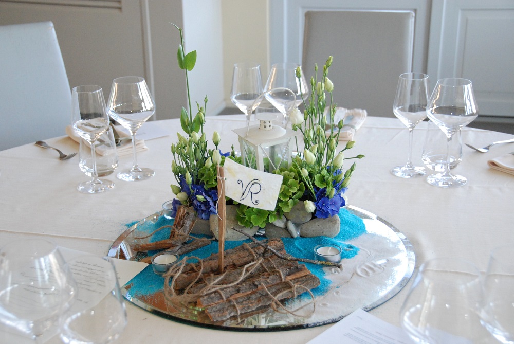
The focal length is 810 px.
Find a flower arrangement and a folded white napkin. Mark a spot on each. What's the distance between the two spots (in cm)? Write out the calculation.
Flower arrangement: at (195, 152), depth ≈ 134.9 cm
Folded white napkin: at (119, 149), depth ≈ 169.8 cm
Difference across the image ≈ 18.7 cm
Depth difference = 169.8 - 134.9 = 34.9 cm
Distance = √(difference across the image² + depth difference²) = √(18.7² + 34.9²) = 39.6 cm
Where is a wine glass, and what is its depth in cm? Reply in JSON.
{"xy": [451, 120], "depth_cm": 148.1}
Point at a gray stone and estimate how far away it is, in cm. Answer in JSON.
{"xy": [230, 225], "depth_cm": 131.9}
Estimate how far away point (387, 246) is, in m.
1.300
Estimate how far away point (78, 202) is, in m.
1.498
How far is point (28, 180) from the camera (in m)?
1.588
